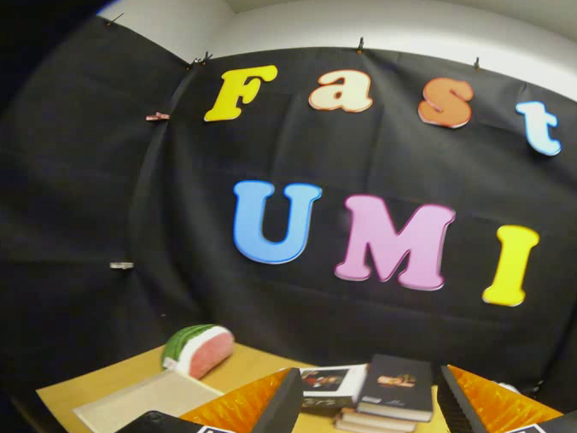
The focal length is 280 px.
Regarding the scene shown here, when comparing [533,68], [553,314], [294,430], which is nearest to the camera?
[294,430]

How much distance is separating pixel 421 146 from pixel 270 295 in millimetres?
807

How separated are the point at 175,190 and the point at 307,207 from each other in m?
0.63

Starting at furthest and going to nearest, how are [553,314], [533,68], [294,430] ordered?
[533,68], [553,314], [294,430]

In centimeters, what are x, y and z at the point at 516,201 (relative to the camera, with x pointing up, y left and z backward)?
(9.4, -76.9, -73.4)

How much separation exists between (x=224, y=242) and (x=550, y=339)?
1.35m

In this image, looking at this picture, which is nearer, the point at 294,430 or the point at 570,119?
the point at 294,430

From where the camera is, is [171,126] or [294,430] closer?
[294,430]

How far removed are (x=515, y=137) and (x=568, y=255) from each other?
1.866 ft

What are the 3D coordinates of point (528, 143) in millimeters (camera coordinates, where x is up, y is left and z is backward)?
(374, -857, -741)

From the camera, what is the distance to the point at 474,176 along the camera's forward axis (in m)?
0.80

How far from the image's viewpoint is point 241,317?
39.46 inches

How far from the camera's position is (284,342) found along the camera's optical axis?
3.048 ft

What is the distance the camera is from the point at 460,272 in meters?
0.77

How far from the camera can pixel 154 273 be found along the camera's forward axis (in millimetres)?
1174

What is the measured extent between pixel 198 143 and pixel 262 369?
1.07 metres

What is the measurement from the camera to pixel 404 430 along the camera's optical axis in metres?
0.39

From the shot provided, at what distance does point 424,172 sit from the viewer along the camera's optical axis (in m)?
0.85

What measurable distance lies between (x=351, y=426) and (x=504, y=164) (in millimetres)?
1060

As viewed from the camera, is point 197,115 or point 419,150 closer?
point 419,150

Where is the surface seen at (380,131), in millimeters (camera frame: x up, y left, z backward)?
(356, -304, -927)

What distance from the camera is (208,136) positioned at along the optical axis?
1.20 meters

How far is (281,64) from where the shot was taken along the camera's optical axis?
114.6 centimetres
